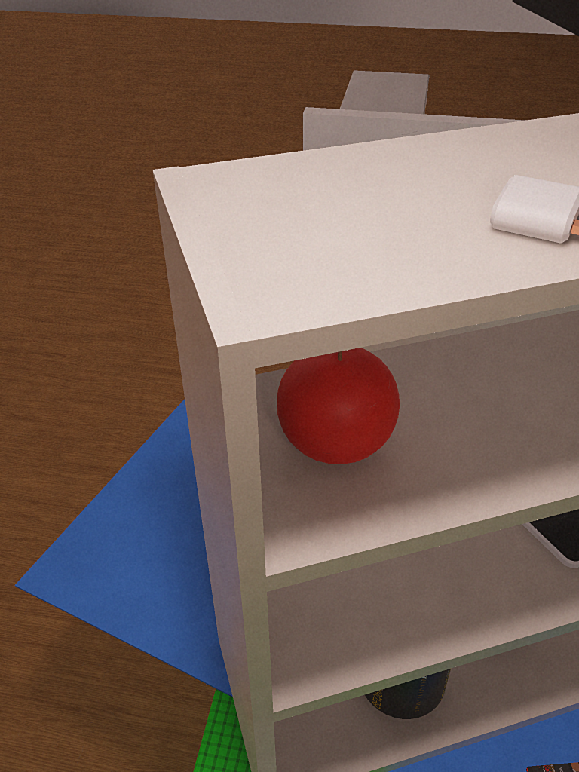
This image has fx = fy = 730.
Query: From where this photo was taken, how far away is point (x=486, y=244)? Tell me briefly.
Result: Around 34.6 cm.
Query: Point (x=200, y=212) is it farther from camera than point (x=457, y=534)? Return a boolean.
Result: false
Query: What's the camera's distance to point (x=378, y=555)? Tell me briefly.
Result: About 41.9 cm.
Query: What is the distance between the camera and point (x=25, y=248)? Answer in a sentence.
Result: I'd estimate 255.2 cm.
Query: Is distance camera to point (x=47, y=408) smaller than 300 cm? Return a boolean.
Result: true
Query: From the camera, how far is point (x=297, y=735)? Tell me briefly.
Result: Estimated at 65.5 cm.
